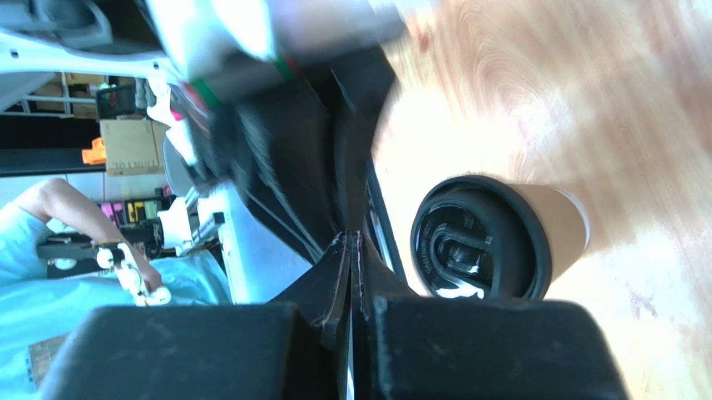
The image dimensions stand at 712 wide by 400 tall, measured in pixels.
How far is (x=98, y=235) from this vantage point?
98.6cm

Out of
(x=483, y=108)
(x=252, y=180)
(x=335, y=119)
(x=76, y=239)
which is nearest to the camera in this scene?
(x=335, y=119)

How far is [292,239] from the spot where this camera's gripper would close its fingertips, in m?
0.05

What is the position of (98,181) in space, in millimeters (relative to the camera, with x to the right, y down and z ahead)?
(-2623, -179, 3681)

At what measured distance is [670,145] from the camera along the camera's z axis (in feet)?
0.67

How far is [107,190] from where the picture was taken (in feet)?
12.14

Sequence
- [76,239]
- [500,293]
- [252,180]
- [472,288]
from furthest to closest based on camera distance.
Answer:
1. [76,239]
2. [472,288]
3. [500,293]
4. [252,180]

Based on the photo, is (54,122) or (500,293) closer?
(500,293)

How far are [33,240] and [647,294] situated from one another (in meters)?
1.22

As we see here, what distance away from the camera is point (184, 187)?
1.16 m

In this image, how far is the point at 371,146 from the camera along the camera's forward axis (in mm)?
135

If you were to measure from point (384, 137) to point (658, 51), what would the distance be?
0.24 metres

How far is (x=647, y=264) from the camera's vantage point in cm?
21.7

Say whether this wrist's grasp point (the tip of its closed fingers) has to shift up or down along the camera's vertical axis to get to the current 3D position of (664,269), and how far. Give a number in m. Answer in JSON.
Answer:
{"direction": "down", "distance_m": 0.025}

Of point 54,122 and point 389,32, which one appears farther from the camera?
point 54,122

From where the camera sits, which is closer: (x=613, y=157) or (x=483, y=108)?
(x=613, y=157)

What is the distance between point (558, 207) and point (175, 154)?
51.08 inches

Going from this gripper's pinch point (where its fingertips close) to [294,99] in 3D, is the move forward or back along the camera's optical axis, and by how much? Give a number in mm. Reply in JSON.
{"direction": "back", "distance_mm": 39}

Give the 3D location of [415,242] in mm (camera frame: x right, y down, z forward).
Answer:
(41, 28, 231)

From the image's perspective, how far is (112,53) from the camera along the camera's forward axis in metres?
0.19

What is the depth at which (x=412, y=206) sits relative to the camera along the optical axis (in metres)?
0.37

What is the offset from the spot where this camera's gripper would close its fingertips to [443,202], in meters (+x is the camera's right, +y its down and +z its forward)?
(0.053, -0.015, 0.058)

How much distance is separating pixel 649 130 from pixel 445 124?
150 mm

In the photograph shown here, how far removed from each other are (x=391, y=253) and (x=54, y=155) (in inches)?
178.48

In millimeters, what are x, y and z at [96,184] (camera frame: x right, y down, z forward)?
(-2631, -144, 3668)

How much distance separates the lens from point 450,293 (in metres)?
0.21

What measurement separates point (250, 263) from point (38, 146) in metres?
4.23
